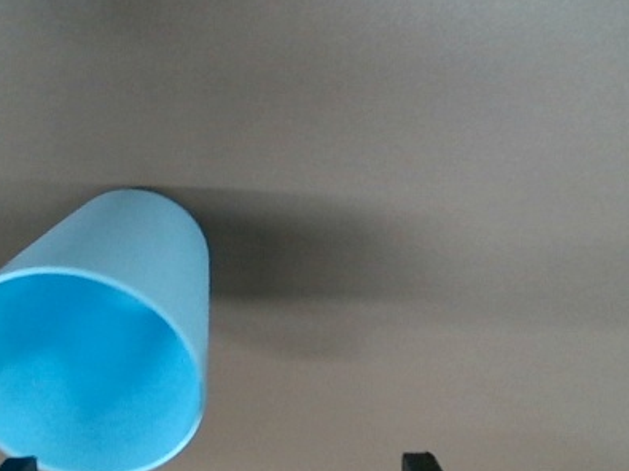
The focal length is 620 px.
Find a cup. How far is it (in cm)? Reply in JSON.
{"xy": [93, 363], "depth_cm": 22.8}
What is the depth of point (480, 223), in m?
0.237
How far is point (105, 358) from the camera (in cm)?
23.2
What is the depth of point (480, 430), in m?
0.282
